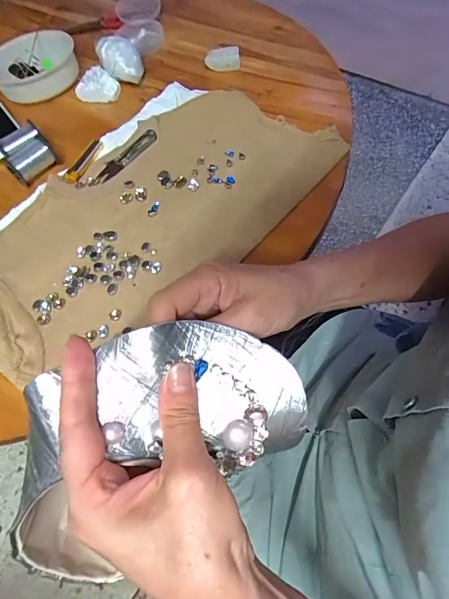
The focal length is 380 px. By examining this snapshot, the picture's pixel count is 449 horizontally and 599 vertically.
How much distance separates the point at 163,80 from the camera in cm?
62.3

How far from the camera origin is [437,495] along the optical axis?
0.187 m

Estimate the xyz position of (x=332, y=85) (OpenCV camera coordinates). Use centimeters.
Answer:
(16.0, -31.6, 54.8)

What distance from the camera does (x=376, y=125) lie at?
148.1cm

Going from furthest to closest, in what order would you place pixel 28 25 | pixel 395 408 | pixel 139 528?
pixel 28 25, pixel 395 408, pixel 139 528

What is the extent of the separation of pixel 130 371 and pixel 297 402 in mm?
95

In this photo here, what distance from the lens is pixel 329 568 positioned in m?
0.333

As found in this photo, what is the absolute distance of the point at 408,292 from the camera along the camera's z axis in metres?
0.315

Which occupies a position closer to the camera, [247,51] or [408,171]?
[247,51]

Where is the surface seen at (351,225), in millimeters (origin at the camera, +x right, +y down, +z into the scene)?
(437, -257, 1296)

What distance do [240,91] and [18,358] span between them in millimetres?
464

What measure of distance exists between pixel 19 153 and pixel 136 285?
0.261 m

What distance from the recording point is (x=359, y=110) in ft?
4.924

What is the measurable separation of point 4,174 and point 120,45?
0.843ft

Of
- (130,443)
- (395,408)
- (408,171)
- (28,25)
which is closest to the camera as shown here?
(130,443)

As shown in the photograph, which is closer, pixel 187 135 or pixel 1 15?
pixel 187 135

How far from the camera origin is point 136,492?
17.6 cm

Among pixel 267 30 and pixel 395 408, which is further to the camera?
pixel 267 30

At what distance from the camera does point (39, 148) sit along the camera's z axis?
0.502 m

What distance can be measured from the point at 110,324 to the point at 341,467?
26.1 centimetres

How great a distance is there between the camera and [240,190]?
476mm

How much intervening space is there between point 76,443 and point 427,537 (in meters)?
0.168

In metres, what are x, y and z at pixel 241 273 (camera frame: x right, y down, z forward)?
(0.011, -0.017, 0.243)
